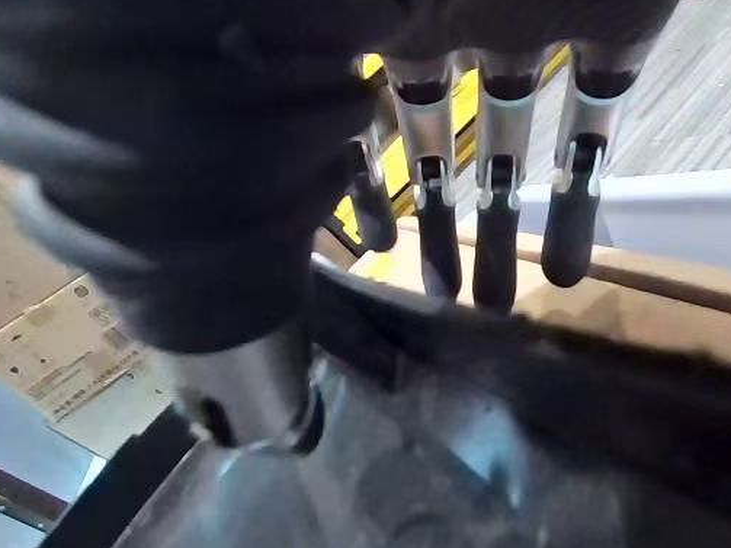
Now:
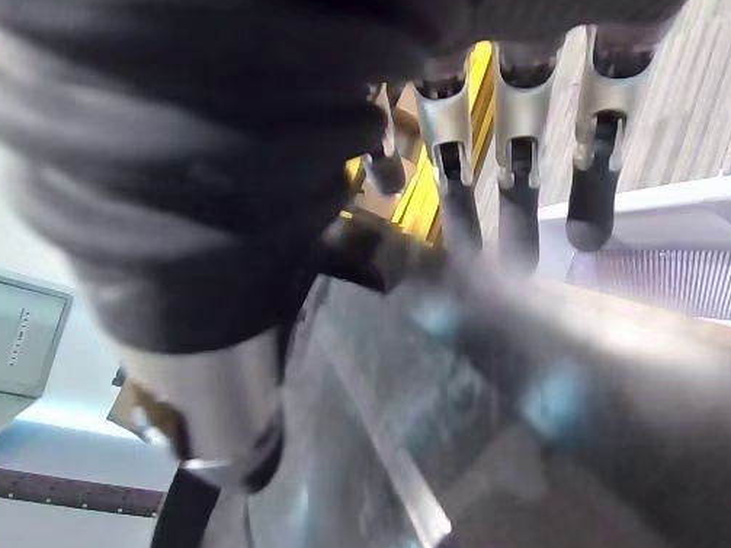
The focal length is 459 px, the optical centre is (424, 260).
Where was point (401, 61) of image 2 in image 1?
on the gripper
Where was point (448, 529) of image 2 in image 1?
out of view
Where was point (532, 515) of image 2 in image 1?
out of view
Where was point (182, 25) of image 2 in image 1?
on the gripper
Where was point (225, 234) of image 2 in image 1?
on the gripper
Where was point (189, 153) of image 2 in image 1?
on the gripper
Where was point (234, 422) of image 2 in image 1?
on the gripper
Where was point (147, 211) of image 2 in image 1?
on the gripper
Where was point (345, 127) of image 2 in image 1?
on the gripper
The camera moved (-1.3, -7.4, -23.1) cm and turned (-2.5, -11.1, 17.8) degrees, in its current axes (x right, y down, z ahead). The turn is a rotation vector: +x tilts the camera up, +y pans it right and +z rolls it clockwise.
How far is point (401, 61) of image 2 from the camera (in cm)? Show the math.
In image 1: it moves with the camera, so can't triangulate
Estimated depth ≈ 6.3 cm
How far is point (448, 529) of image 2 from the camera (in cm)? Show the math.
In image 1: out of view, so can't triangulate
Estimated depth ≈ 10.6 cm
